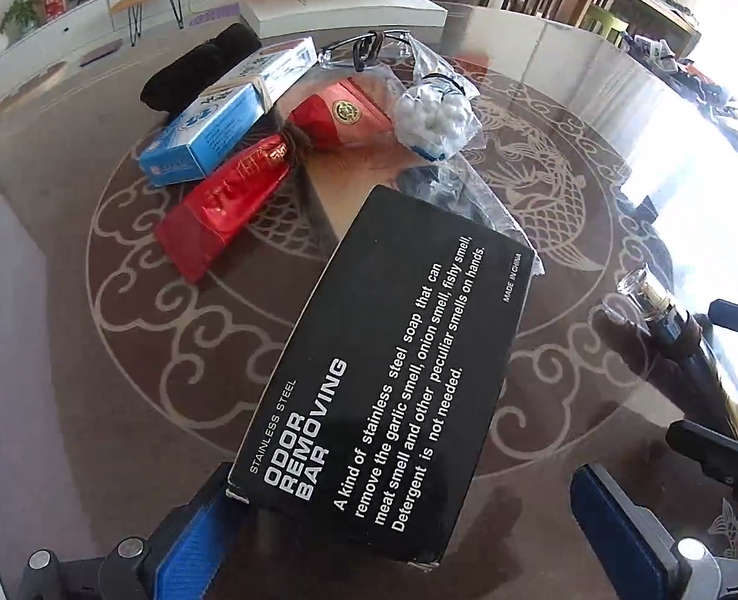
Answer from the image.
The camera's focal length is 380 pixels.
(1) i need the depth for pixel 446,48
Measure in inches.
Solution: The depth is 12.1 inches.
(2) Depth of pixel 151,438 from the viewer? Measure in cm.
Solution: Roughly 11.5 centimeters.
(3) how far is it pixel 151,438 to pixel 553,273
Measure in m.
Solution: ~0.186 meters
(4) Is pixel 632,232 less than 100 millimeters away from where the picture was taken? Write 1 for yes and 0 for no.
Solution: 0
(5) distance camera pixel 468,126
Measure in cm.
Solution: The depth is 16.1 centimeters.
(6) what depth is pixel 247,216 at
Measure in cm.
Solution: Roughly 14.9 centimeters from the viewpoint.
